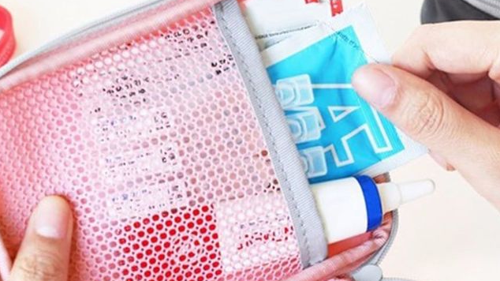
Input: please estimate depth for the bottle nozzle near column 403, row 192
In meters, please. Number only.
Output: 0.423
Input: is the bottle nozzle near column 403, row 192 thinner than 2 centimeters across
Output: yes
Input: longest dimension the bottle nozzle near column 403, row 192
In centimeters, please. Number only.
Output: 1.9
